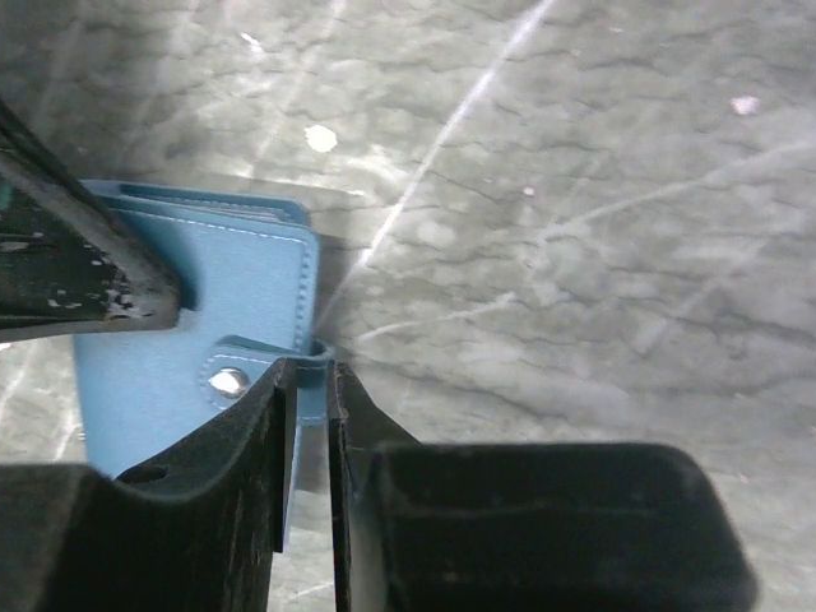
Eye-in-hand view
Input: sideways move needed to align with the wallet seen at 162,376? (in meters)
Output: Left 0.045 meters.
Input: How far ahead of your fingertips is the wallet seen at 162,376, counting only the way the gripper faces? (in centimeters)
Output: 0.8 centimeters.
